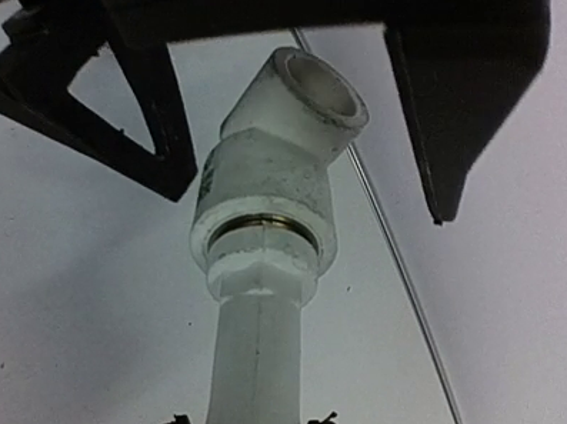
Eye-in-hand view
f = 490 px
Prompt: quick q: the point at <106, 109> farther from cam than the point at <14, 102>?
Response: Yes.

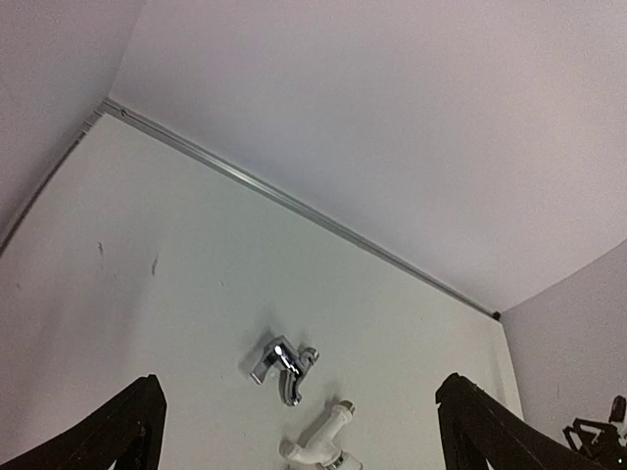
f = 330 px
Prompt: quick q: the point at <569, 246> farther from cam than the point at <259, 251>?
Response: Yes.

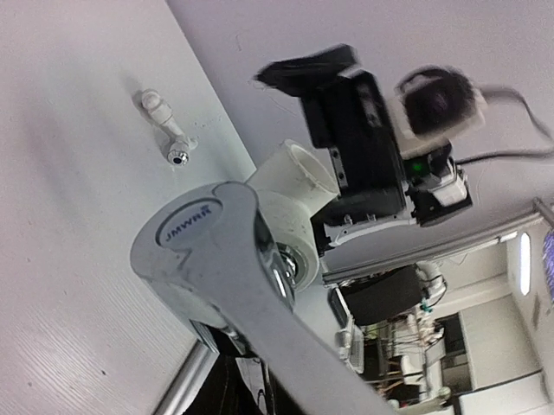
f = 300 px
Prompt: quick q: the point at <520, 152> farther from cam than the point at <502, 356>?
Response: No.

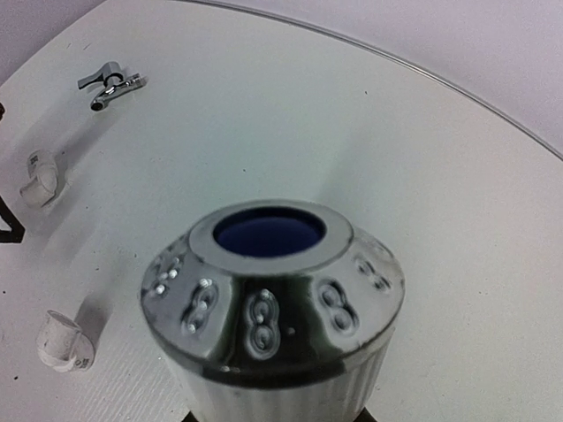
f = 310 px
Prompt: quick q: the point at <368, 30> farther from cam than the point at <353, 107>?
Response: Yes.

